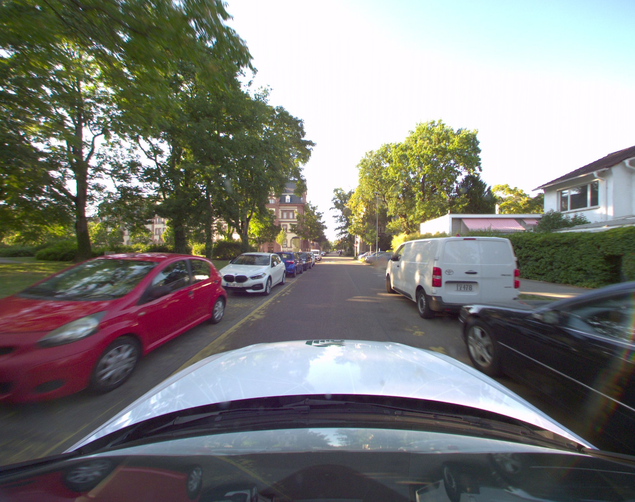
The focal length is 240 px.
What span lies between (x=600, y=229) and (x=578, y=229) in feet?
2.99

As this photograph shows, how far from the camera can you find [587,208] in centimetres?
1385

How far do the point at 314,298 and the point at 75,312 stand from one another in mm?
5932

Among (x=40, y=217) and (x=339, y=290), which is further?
(x=40, y=217)

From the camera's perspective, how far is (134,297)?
115 inches

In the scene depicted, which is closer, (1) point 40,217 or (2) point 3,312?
(2) point 3,312

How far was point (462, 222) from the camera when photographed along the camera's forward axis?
30.7 m

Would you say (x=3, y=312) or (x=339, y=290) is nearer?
(x=3, y=312)

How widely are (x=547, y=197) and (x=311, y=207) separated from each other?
24556mm

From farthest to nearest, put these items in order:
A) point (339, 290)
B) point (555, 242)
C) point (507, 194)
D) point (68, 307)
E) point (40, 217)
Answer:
point (507, 194) → point (40, 217) → point (555, 242) → point (339, 290) → point (68, 307)

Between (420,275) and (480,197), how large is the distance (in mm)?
44728

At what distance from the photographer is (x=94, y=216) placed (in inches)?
1002

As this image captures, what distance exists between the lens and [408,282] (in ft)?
21.4

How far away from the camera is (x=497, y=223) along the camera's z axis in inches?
1156

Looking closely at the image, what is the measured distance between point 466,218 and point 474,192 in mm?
13476

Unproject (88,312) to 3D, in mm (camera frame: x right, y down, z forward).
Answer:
(-2499, 666, 2547)

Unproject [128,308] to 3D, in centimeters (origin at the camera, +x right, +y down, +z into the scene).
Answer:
(-229, 69, 282)

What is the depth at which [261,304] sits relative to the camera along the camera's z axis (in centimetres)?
688

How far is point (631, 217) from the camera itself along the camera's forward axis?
11387mm

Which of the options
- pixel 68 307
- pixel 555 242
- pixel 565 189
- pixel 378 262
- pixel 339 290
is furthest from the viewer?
pixel 378 262

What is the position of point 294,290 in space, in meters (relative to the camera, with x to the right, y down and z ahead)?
(-1.08, 1.59, 9.42)

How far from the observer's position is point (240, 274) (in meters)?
7.68

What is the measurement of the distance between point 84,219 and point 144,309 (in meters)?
25.0
